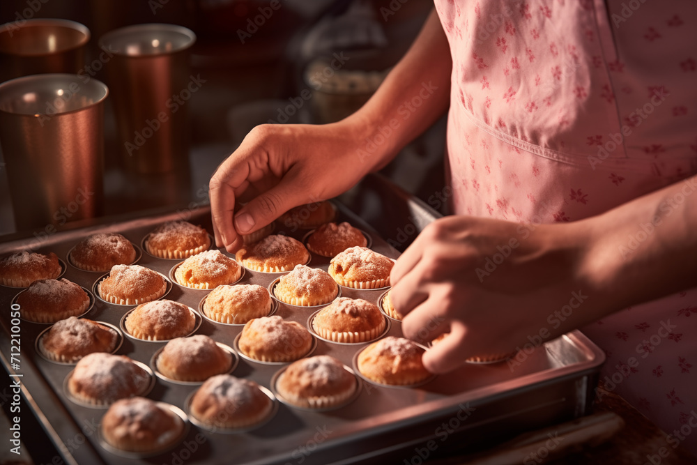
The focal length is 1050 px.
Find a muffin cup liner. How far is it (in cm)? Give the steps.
Pixel: (241, 426)
Edge pixels: (190, 420), (277, 410)
Size in pixels = sqrt((277 - 190)^2 + (420 - 410)^2) = 88 px
True size: about 5.2 cm
Distance = focal length * true size / size in pixels = 1050 * 5.2 / 88 = 62.0 cm
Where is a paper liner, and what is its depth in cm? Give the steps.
Pixel: (78, 357)
Edge pixels: (41, 353), (118, 341)
Size in pixels = sqrt((118 - 41)^2 + (353 - 341)^2) = 78 px
True size: about 5.0 cm
Distance = focal length * true size / size in pixels = 1050 * 5.0 / 78 = 67.3 cm
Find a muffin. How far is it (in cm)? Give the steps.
Pixel: (230, 403)
Edge pixels: (191, 401), (272, 404)
Size in pixels = sqrt((272 - 191)^2 + (404 - 401)^2) = 81 px
True size: about 4.9 cm
Distance = focal length * true size / size in pixels = 1050 * 4.9 / 81 = 63.5 cm
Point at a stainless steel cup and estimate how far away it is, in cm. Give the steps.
Pixel: (152, 93)
Edge pixels: (146, 25), (157, 171)
Size in pixels = sqrt((157 - 146)^2 + (171 - 25)^2) = 146 px
True size: about 13.6 cm
Distance = focal length * true size / size in pixels = 1050 * 13.6 / 146 = 97.8 cm
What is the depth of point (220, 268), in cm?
78.4
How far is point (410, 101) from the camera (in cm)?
86.6
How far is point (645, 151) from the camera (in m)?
0.667
